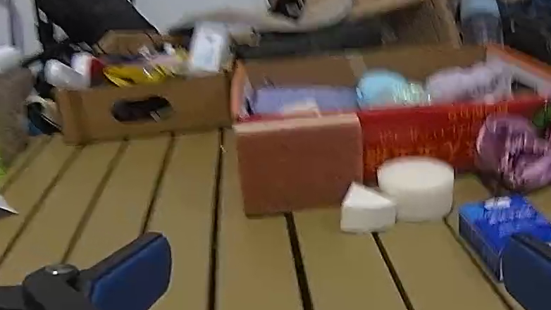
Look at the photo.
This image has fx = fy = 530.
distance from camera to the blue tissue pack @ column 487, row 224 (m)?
0.341 m
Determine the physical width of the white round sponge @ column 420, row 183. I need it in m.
0.056 m
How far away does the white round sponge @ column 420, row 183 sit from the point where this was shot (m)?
0.389 m
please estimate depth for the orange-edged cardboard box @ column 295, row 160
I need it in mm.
398 mm
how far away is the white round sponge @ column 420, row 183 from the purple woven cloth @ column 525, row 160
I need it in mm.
99 mm
